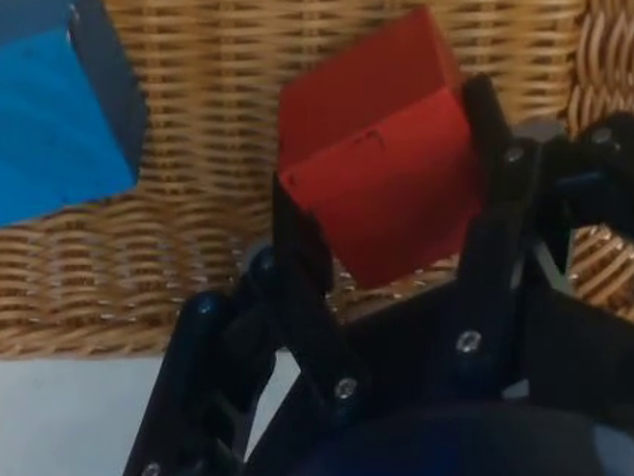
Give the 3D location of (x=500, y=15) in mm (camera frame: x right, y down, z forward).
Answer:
(57, -69, 293)

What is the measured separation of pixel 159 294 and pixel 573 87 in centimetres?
15.3

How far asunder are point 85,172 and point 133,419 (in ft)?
0.589

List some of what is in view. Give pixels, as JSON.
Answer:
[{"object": "red block", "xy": [379, 151]}]

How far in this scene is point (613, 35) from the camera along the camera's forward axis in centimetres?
28.6

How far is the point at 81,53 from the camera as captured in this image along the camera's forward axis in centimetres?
23.9

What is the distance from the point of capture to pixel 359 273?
234 millimetres

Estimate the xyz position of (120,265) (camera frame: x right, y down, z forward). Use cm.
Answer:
(-6.7, 0.9, 30.5)

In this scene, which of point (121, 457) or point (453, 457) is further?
point (121, 457)

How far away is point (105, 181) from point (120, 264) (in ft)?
0.187

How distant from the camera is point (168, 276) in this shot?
0.302 metres

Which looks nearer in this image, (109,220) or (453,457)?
(453,457)

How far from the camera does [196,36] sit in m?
0.290

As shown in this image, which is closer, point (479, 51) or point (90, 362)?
point (479, 51)

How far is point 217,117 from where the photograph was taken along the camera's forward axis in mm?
307

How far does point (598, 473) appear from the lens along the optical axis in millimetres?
110

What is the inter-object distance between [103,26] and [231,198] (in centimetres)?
7.9

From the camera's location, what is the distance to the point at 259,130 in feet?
1.013
